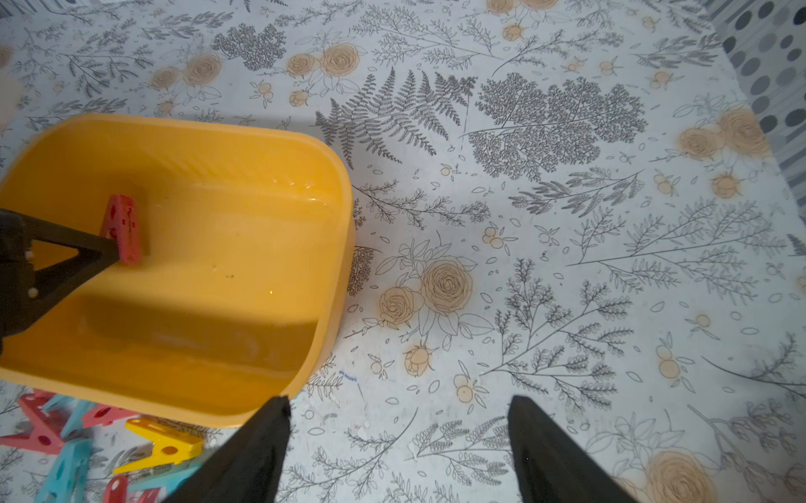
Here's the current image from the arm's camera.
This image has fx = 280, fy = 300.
What is the lateral distance, with direction, from the gripper tips to the red clothespin at column 119, row 227?
(a) left 0.231m
(b) right 0.231m

(a)

Give me the fingertip distance to the teal clothespin at column 65, row 480.
(a) 0.263m
(b) 0.553m

(a)

After a 0.08m push forward along its pointing axis, is the end effector still shy of the red clothespin at column 119, row 227?
(a) No
(b) Yes

(b)

